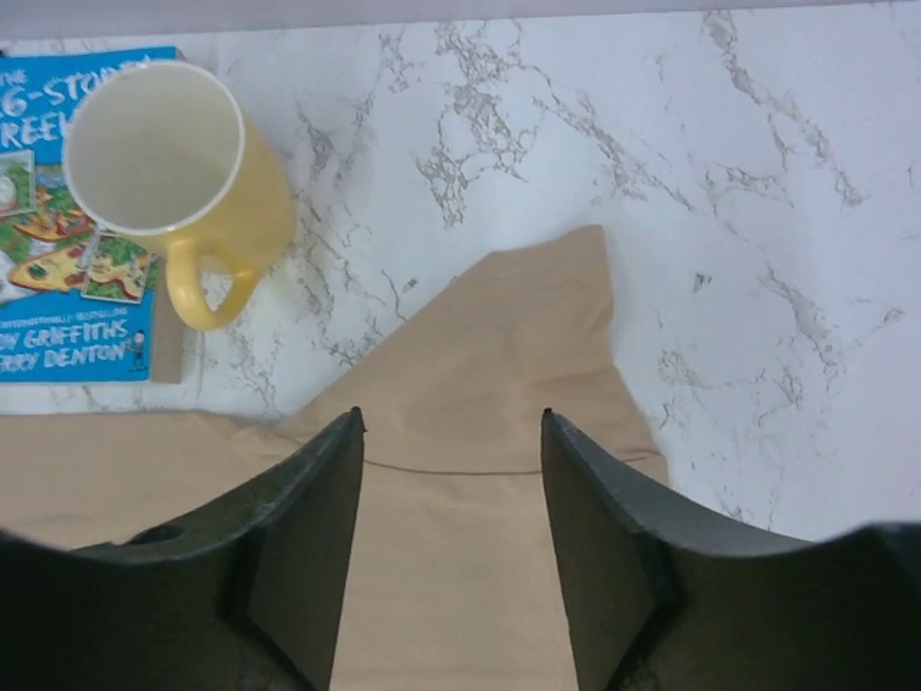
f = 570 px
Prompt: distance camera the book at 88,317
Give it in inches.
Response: It's about 12.2 in away.

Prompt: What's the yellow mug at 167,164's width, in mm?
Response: Approximately 71 mm.

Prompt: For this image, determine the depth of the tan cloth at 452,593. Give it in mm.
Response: Looks like 305 mm.

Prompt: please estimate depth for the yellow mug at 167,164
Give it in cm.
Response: It's roughly 28.5 cm from the lens.

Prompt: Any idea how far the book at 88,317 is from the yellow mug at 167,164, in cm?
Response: Estimated: 9.9 cm.

